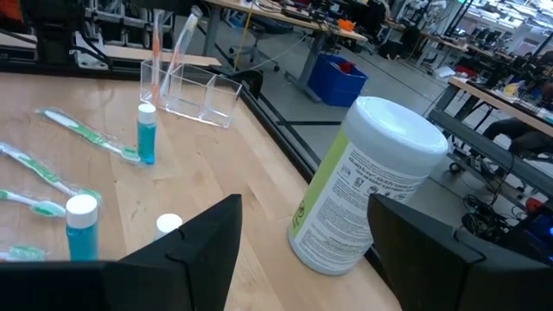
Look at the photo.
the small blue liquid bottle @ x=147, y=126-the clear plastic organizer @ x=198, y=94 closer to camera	The small blue liquid bottle.
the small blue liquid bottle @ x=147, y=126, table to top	87 mm.
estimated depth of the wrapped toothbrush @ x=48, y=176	342 mm.
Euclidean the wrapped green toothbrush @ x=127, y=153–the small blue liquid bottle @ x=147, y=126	64 mm.
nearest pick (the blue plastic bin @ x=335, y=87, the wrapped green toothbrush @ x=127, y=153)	The wrapped green toothbrush.
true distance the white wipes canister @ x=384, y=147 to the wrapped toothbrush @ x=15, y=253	365 mm.
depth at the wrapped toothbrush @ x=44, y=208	303 mm.
